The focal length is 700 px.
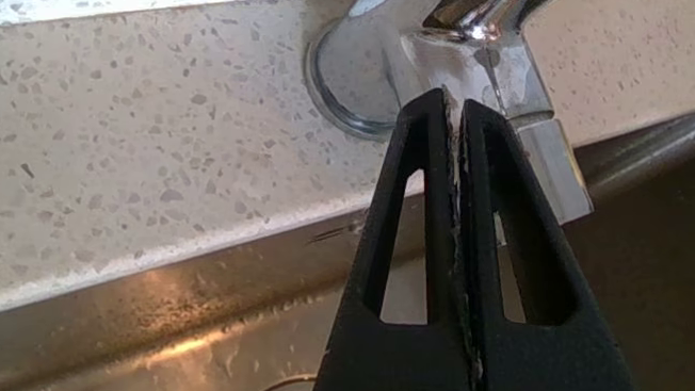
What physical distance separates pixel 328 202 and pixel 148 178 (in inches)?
2.63

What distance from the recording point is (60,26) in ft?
0.798

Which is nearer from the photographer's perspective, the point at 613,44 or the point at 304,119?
the point at 304,119

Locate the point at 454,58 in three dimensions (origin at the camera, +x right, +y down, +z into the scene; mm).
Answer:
(37, -47, 232)

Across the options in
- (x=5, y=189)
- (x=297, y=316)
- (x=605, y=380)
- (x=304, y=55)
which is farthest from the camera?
(x=297, y=316)

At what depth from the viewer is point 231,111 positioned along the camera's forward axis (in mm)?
261

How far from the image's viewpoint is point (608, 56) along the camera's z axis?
371 millimetres

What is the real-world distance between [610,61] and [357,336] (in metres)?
0.333

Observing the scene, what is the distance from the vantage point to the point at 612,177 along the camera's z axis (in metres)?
0.509

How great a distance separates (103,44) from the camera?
248mm

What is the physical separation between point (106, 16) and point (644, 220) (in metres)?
0.407

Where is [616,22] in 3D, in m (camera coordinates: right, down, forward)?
(0.155, -0.099, 0.384)

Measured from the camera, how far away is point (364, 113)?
27.6cm

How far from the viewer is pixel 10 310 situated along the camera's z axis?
21.8 cm

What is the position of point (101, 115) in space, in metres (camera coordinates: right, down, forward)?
(-0.084, -0.028, 0.241)

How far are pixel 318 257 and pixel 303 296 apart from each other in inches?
5.01

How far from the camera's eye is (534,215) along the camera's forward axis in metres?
0.105

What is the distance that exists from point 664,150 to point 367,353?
17.57 inches

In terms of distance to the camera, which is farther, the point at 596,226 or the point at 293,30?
the point at 596,226

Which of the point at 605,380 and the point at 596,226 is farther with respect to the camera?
the point at 596,226

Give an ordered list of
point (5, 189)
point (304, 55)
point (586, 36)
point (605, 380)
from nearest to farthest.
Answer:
point (605, 380), point (5, 189), point (304, 55), point (586, 36)

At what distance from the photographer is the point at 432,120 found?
0.424 feet

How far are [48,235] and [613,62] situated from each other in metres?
0.297
